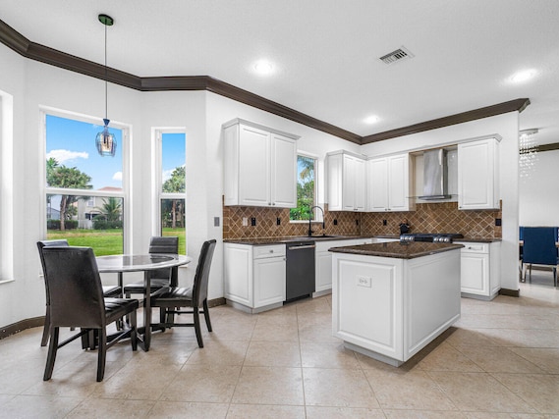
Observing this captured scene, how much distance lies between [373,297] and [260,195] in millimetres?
2061

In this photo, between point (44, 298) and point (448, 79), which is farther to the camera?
point (448, 79)

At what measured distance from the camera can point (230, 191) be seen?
3.76 metres

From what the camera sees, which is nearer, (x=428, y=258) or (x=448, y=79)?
(x=428, y=258)

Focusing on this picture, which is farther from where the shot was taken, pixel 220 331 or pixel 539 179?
pixel 539 179

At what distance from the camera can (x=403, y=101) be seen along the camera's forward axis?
436cm

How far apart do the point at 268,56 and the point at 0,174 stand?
9.45ft

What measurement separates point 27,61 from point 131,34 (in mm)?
1153

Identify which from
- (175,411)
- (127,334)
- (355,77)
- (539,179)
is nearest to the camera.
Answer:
(175,411)

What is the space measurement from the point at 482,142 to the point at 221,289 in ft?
13.8

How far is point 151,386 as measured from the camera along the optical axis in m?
1.93

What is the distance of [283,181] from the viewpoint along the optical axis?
13.8ft

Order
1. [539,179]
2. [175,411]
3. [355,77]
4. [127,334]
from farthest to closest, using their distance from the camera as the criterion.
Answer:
1. [539,179]
2. [355,77]
3. [127,334]
4. [175,411]

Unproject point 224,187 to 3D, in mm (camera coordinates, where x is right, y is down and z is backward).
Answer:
(-717, -279, -3833)

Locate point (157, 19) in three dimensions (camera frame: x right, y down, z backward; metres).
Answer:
(-1.06, -1.66, -2.57)

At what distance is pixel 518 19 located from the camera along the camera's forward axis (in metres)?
2.57

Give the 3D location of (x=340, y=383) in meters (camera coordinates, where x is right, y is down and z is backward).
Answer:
(0.41, 1.17, -2.00)

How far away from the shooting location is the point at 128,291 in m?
2.72

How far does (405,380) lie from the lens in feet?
6.70

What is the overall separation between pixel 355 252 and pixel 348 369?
2.82 ft

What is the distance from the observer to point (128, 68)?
3.38m

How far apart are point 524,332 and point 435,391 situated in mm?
1742

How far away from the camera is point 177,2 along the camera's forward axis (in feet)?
7.79
